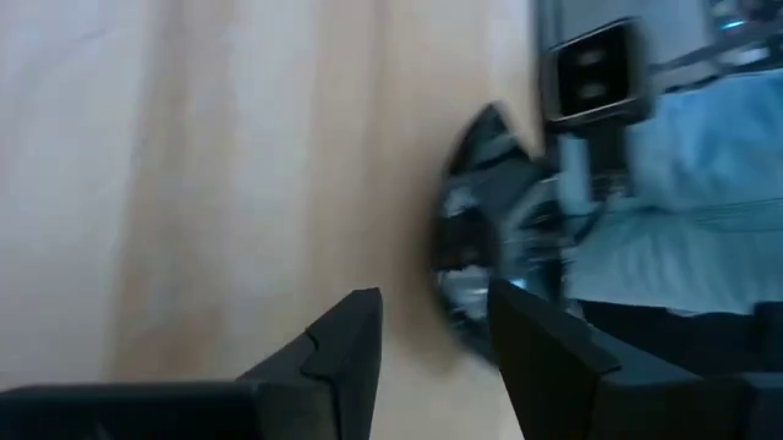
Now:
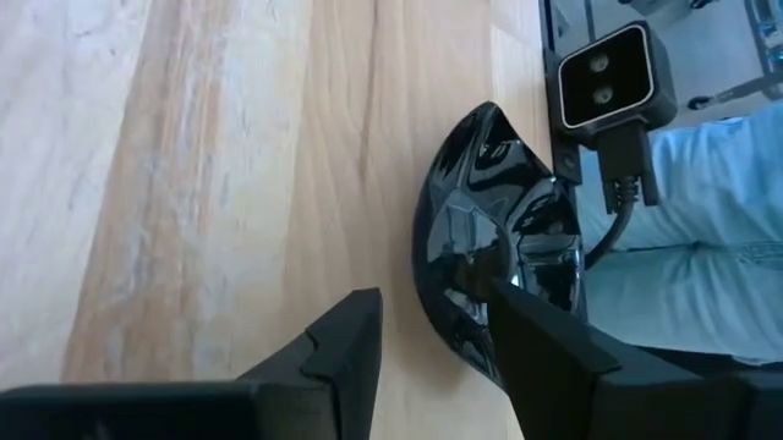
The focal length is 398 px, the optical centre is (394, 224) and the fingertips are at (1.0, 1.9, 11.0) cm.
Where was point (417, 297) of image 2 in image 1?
[421, 285]
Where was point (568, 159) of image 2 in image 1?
[551, 147]
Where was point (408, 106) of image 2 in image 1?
[413, 104]
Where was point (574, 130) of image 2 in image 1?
[561, 122]
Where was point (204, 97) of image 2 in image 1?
[216, 104]
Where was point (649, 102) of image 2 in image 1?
[632, 101]
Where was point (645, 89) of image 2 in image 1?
[629, 88]
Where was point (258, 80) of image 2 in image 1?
[268, 82]
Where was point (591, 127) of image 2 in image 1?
[577, 121]
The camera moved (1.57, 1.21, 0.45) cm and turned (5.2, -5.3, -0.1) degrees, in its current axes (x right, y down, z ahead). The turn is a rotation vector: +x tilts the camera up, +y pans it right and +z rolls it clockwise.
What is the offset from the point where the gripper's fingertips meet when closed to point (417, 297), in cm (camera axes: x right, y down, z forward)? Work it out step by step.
Match in image 1: (421, 285)
Lens distortion: small
Without the rotation = (421, 285) rotated by (-5.2, 5.3, 0.1) degrees = (459, 324)
Disparity in x = 459 − 417 = 42 px
Pixels from centre = 459 − 394 = 65 px
Depth = (focal length × move right − pixels from centre × move ahead) / disparity = (398 × 1.57 − 65 × 0.45) / 42 = (624.86 − 29.25) / 42 = 595.61 / 42 = 14.2 cm
Right of the camera = (x − centre x) × depth / focal length = (417 − 394) × 14.2 / 398 = 0.8 cm
Down from the camera = (y − centre y) × depth / focal length = (297 − 224) × 14.2 / 398 = 2.6 cm
Offset = (right, down, depth) − fingertips = (0.8, 2.6, 14.2) − (1.0, 1.9, 11.0) = (-0.2, 0.7, 3.2) cm
Between the fingers? no
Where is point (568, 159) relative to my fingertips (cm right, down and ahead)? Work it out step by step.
Match in image 1: (551, 147)
Lens distortion: small
Without the rotation = (551, 147) rotated by (-5.2, 5.3, 0.1) degrees = (593, 182)
Disparity in x = 593 − 568 = 25 px
Pixels from centre = 593 − 394 = 199 px
Depth = (focal length × move right − pixels from centre × move ahead) / disparity = (398 × 1.57 − 199 × 0.45) / 25 = (624.86 − 89.55) / 25 = 535.31 / 25 = 21.4 cm
Right of the camera = (x − centre x) × depth / focal length = (568 − 394) × 21.4 / 398 = 9.4 cm
Down from the camera = (y − centre y) × depth / focal length = (159 − 224) × 21.4 / 398 = -3.5 cm
Offset = (right, down, depth) − fingertips = (9.4, -3.5, 21.4) − (1.0, 1.9, 11.0) = (8.4, -5.4, 10.4) cm
Between the fingers? no
